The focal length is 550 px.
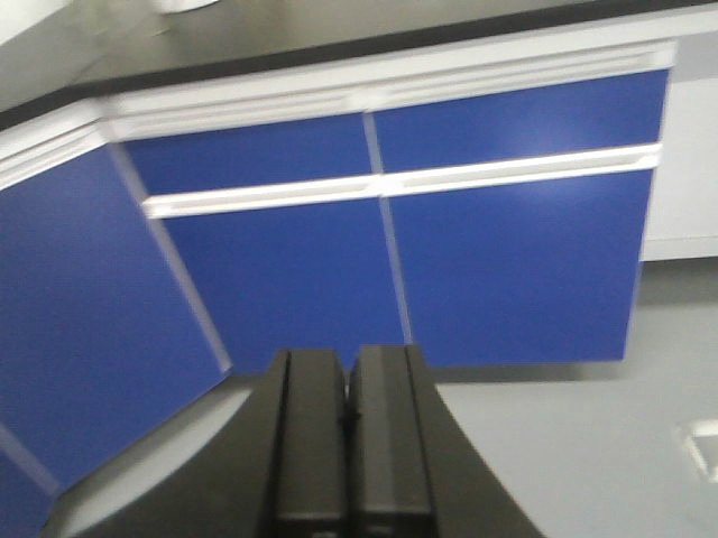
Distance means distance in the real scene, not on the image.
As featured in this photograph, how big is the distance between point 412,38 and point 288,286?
1.603 ft

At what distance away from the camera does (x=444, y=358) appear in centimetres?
107.2

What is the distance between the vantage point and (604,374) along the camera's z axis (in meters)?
1.115

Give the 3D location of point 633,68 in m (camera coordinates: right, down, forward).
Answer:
(0.360, -0.222, 0.701)

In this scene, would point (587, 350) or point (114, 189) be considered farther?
point (587, 350)

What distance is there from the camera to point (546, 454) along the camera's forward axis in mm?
1012

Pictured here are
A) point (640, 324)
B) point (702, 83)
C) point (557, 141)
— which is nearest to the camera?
point (557, 141)

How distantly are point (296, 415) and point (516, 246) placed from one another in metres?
0.840

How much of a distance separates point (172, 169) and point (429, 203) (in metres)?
0.400

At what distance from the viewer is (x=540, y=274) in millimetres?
919

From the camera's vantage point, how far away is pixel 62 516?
1.101 meters

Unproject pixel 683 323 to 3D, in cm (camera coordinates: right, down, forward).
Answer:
(70.8, 16.5, 117.2)

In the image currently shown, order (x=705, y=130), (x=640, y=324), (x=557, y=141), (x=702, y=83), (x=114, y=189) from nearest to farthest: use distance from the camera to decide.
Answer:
(x=557, y=141) → (x=114, y=189) → (x=702, y=83) → (x=705, y=130) → (x=640, y=324)

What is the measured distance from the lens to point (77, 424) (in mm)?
979

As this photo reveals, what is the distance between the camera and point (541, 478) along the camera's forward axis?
98.0 centimetres

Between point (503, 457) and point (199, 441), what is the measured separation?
623 millimetres

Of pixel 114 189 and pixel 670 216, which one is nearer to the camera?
pixel 114 189

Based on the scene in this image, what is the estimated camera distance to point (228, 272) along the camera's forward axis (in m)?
0.981

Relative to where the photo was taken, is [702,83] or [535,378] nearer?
[702,83]

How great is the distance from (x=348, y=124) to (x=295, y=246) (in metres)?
0.242

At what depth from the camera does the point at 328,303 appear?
3.299 feet

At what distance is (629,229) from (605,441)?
413 mm

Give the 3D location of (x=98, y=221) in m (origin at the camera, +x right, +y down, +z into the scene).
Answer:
(-0.387, -0.037, 0.866)
